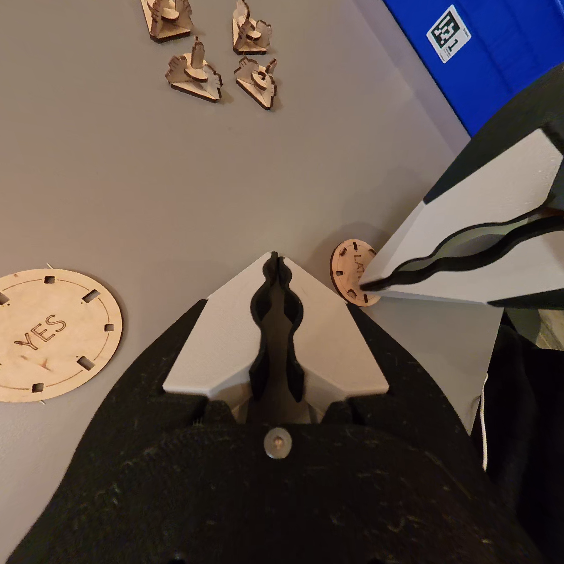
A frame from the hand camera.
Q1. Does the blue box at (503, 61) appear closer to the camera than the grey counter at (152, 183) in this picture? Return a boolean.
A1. false

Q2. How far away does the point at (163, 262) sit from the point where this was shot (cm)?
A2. 12.5 cm

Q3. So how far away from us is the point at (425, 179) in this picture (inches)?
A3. 9.9 in

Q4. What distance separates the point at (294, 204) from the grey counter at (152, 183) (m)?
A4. 0.089 m

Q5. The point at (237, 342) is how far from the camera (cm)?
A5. 7.8 cm

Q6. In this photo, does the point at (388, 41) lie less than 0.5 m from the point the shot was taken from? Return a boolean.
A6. true

